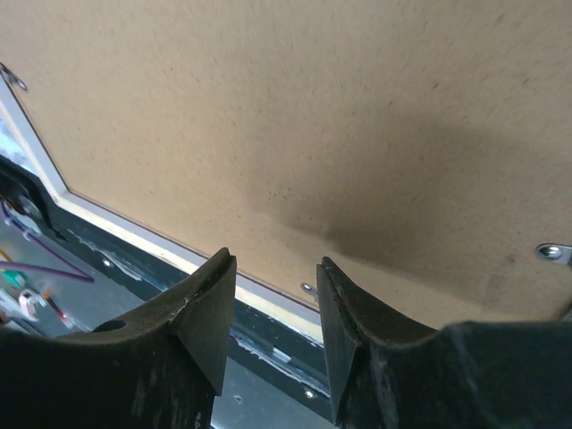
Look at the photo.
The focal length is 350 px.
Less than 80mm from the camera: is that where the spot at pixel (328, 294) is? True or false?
false

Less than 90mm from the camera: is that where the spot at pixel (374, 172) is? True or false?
false

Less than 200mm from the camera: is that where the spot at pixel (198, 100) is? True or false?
true

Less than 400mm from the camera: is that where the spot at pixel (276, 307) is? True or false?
true

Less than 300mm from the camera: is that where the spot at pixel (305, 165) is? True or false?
true

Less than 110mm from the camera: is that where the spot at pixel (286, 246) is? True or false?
false

